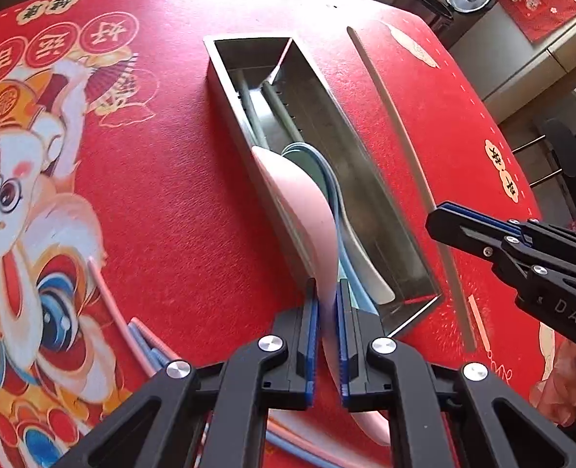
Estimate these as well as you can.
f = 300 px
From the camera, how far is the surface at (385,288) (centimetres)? 22.1
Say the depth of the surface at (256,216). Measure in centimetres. 22.4
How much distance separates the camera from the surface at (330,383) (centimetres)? 20.1
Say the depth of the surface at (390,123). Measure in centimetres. 31.3
